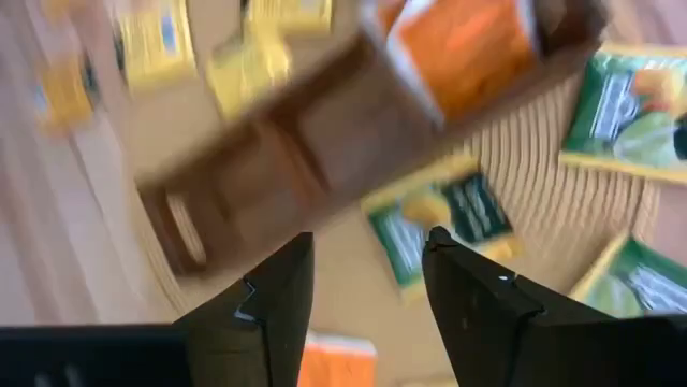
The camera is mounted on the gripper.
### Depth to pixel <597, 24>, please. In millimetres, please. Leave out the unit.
140

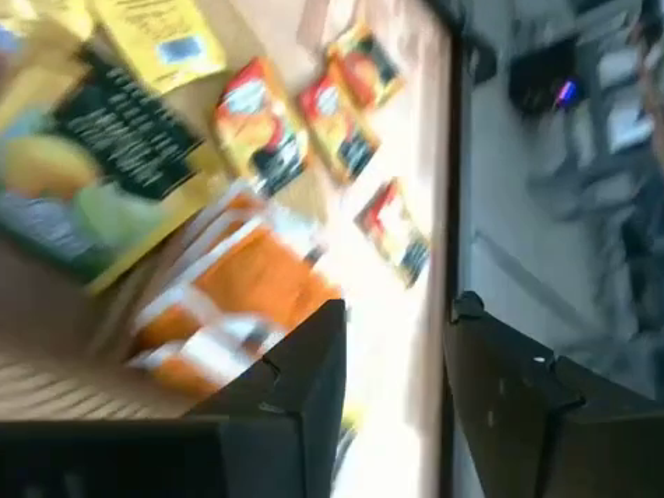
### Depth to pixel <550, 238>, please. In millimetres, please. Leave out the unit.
3181

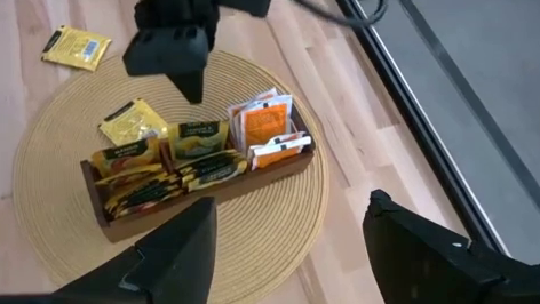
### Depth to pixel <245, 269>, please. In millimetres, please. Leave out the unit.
408

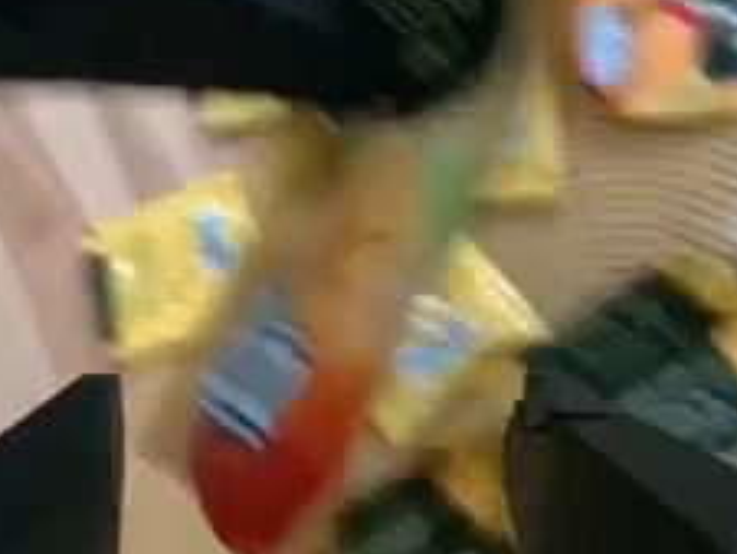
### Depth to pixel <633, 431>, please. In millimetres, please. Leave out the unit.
95

